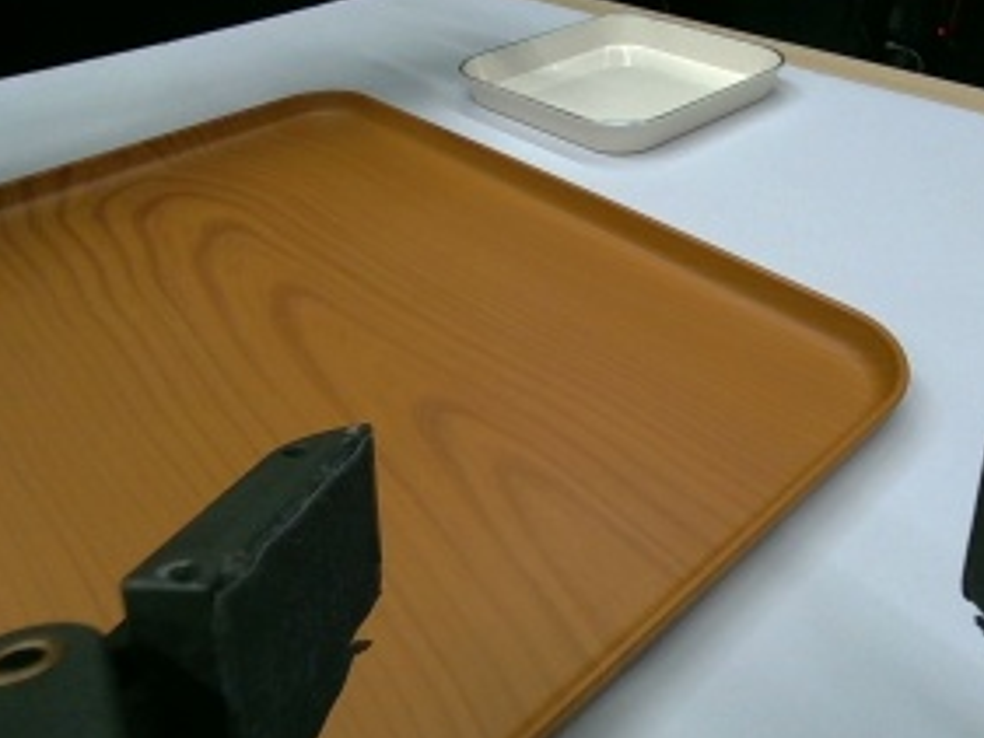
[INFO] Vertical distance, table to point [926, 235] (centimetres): 0
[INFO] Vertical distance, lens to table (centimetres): 17
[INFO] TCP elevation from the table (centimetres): 9
